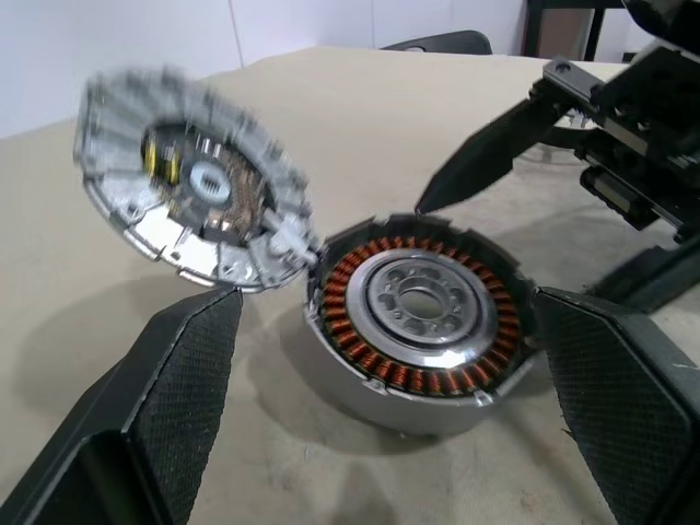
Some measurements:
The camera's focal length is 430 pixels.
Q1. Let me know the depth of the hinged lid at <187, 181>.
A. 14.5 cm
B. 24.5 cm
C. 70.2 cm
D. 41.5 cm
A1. A. 14.5 cm

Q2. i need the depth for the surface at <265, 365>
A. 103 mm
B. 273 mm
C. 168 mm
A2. C. 168 mm

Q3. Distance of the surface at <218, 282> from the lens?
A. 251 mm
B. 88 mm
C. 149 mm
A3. C. 149 mm

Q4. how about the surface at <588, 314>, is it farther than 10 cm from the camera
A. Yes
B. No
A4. B. No

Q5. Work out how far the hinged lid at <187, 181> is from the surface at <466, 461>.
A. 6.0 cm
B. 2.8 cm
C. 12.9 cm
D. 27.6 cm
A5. C. 12.9 cm

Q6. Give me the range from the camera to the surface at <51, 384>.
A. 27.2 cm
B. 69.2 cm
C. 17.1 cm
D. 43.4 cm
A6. C. 17.1 cm

